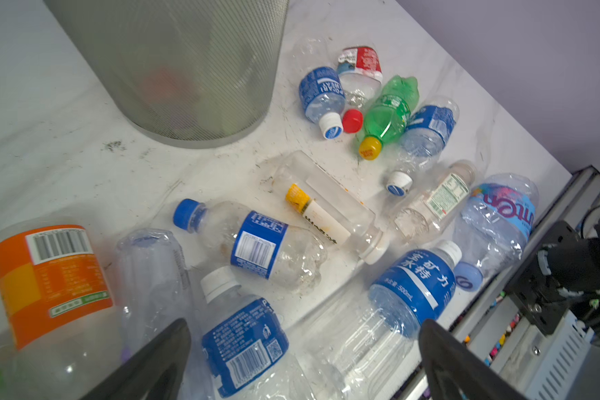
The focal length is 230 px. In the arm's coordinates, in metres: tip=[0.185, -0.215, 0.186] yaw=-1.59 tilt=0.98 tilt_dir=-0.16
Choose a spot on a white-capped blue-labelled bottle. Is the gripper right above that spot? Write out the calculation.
White-capped blue-labelled bottle: pixel (243, 341)
Where the gripper would land: (277, 333)
Error right in the picture ≈ -0.028 m
Error up in the picture ≈ -0.005 m
Picture right, in the arm's axes = (cos(yaw), sin(yaw)) = (cos(-1.59), sin(-1.59)) = (-0.019, -1.000)
Picture up, in the arm's axes = (-sin(yaw), cos(yaw)) = (1.000, -0.019)
Move = error right × picture right + error up × picture up = -0.028 × (-0.019, -1.000) + (-0.005) × (1.000, -0.019) = (-0.004, 0.028) m
Target = tip + move = (0.185, -0.215) + (-0.004, 0.028) = (0.181, -0.187) m
Distance to move = √((-0.004)² + 0.028²) = 0.028 m
Lined up (within 0.02 m)? 0.028 ≥ 0.02, so no
